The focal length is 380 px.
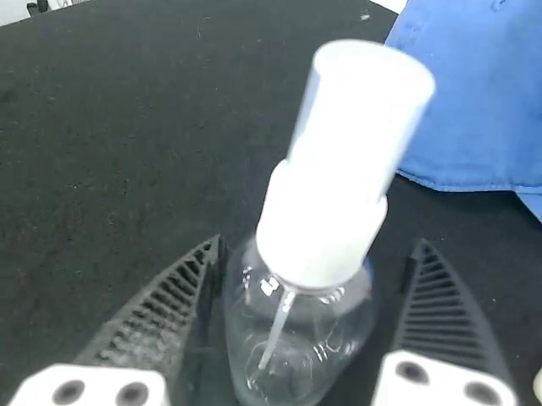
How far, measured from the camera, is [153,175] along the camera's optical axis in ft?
0.76

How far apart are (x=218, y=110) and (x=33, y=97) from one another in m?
0.13

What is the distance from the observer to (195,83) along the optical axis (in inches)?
11.54

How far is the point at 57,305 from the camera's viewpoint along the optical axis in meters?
0.18

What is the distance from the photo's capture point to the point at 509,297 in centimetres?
18.1

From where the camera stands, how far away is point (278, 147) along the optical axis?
0.809 ft

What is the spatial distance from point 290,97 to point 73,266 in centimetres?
18.0

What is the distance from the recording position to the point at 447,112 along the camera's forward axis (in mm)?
210

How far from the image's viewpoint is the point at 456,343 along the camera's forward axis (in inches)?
3.43

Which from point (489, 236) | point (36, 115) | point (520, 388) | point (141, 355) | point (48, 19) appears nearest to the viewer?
point (141, 355)

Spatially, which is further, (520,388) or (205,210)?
(205,210)

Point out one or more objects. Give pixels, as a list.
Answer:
- capped bottle (296, 339)

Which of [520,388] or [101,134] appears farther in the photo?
[101,134]

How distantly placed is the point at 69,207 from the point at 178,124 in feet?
0.29

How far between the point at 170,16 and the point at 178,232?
0.24 meters

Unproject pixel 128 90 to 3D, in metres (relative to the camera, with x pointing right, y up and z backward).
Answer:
(-0.102, 0.081, -0.284)

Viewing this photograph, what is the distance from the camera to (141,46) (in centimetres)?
32.1

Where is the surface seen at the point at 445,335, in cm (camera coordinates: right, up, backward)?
(4.2, -3.2, -9.0)
